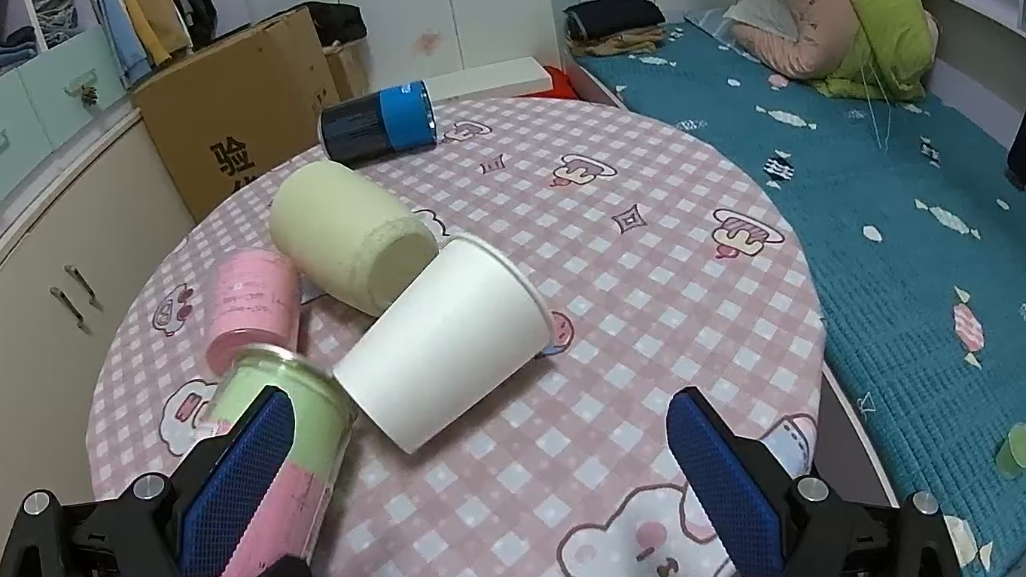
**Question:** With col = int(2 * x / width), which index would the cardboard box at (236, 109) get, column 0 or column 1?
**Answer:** column 0

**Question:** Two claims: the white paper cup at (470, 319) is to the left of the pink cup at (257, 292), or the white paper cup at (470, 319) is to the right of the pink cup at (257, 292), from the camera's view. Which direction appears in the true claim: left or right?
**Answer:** right

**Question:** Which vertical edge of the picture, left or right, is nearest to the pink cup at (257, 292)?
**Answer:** left

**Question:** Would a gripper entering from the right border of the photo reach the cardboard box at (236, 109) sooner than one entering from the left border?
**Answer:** no

